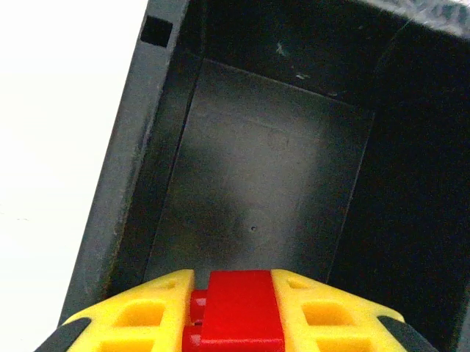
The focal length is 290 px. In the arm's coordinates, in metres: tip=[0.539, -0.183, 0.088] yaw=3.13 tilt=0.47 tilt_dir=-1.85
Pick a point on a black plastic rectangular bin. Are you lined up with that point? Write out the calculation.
Black plastic rectangular bin: at (291, 136)
Going straight down, the gripper lands at: (233, 285)
Error right in the picture ≈ 0.039 m
Error up in the picture ≈ 0.056 m
Picture right, in the arm's axes = (cos(yaw), sin(yaw)) = (cos(3.13), sin(3.13)) = (-1.000, 0.012)
Picture up, in the arm's axes = (-sin(yaw), cos(yaw)) = (-0.012, -1.000)
Move = error right × picture right + error up × picture up = 0.039 × (-1.000, 0.012) + 0.056 × (-0.012, -1.000) = (-0.040, -0.056) m
Goal = tip + move = (0.539, -0.183) + (-0.040, -0.056) = (0.499, -0.239) m
Distance to move = √((-0.040)² + (-0.056)²) = 0.069 m
Lined up (within 0.02 m)? 0.069 ≥ 0.02, so no
